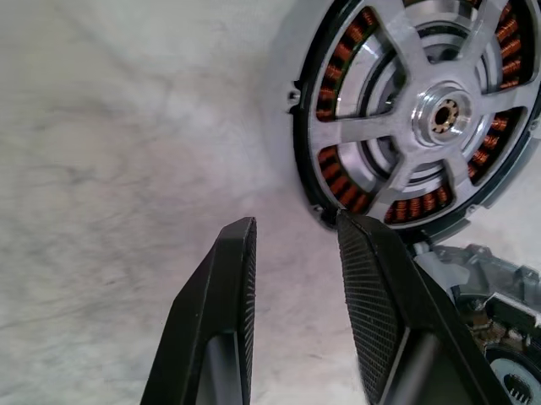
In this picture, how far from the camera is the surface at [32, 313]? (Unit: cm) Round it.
14 centimeters
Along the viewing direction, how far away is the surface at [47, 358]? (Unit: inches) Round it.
6 inches
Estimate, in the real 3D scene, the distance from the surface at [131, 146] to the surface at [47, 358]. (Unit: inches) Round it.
4 inches
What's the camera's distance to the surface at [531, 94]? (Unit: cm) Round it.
14 centimeters
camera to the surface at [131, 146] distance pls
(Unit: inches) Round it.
5 inches
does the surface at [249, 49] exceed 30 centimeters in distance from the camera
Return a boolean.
false
